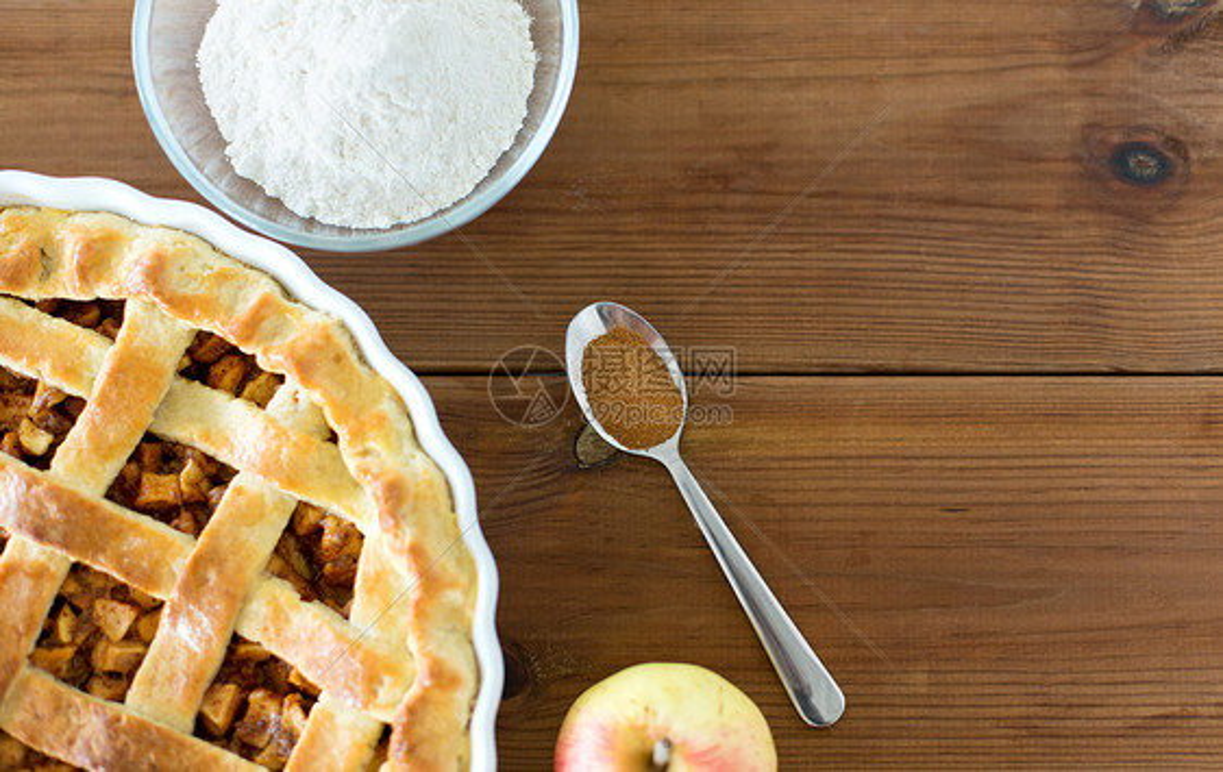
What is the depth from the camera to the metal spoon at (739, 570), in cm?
67.4
